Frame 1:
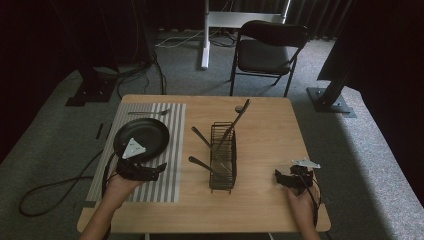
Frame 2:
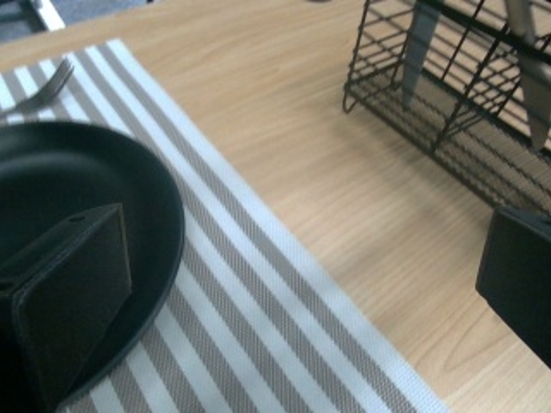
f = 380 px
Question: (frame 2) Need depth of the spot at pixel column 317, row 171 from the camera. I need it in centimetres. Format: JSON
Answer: {"value_cm": 29.8}

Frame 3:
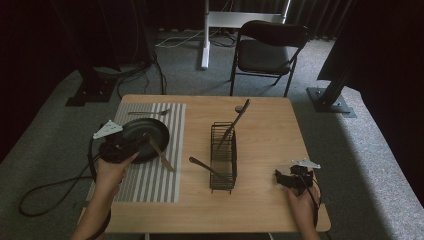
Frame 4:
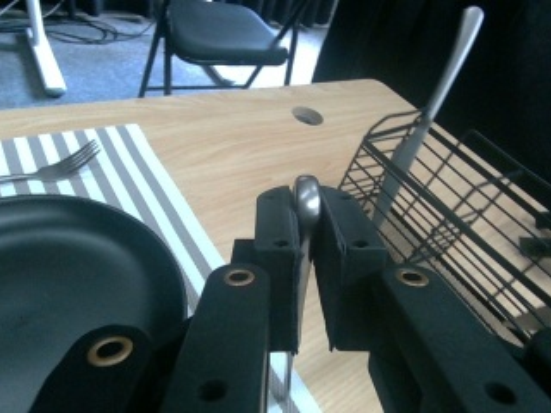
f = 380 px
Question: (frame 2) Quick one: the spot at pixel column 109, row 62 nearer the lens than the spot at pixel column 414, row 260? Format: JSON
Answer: {"value": false}

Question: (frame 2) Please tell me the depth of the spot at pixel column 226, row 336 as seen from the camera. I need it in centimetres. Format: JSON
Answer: {"value_cm": 21.7}

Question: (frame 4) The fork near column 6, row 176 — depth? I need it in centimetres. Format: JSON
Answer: {"value_cm": 34.2}

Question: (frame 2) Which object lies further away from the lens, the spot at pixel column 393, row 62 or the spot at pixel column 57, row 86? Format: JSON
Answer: {"value": "spot at pixel column 393, row 62"}

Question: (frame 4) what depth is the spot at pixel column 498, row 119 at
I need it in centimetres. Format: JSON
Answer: {"value_cm": 136.4}

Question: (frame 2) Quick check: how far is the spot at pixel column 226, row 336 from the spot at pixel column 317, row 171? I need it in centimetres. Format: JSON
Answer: {"value_cm": 14.5}

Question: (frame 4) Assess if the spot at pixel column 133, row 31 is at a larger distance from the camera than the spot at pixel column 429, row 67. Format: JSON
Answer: {"value": true}

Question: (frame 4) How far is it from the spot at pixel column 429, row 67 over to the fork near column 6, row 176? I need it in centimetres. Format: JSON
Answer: {"value_cm": 159.7}

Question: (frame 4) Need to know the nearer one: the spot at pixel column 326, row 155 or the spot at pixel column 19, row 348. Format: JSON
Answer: {"value": "spot at pixel column 19, row 348"}

